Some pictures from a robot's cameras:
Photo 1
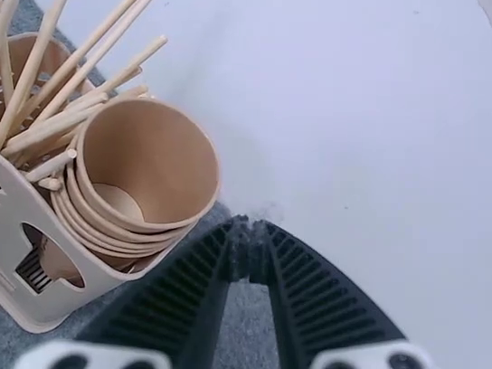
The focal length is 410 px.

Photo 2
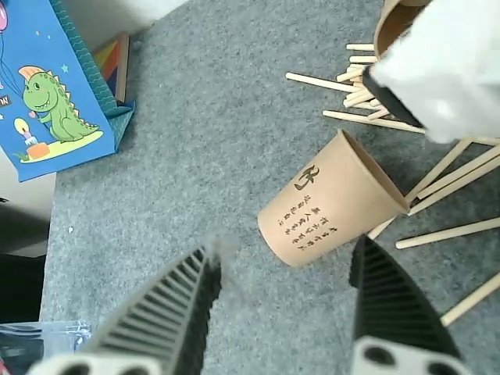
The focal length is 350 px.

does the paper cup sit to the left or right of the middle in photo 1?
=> left
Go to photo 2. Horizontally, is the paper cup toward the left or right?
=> right
